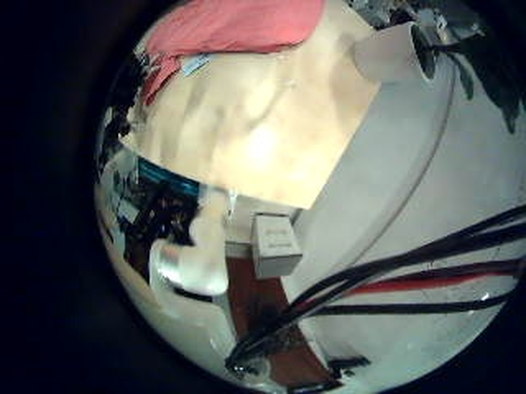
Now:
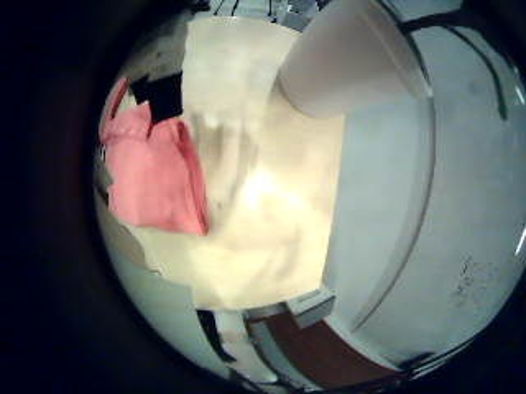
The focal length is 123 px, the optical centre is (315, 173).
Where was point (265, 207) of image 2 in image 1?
[316, 105]
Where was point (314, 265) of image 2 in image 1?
[318, 177]
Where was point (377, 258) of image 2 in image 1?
[356, 225]
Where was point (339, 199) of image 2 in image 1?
[343, 165]
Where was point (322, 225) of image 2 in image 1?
[339, 145]
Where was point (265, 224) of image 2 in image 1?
[310, 115]
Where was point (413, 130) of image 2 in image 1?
[424, 130]
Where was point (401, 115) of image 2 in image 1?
[420, 117]
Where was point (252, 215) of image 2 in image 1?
[307, 104]
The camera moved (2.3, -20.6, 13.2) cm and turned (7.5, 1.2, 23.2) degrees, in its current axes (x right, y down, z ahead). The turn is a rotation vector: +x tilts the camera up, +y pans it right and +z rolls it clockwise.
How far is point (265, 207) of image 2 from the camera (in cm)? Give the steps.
Match in image 1: (316, 105)
Lens distortion: too large to triangulate
Depth by eye ≈ 22.1 cm
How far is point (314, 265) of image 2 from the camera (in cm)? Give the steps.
Match in image 1: (318, 177)
Lens distortion: too large to triangulate
Depth by eye ≈ 31.5 cm
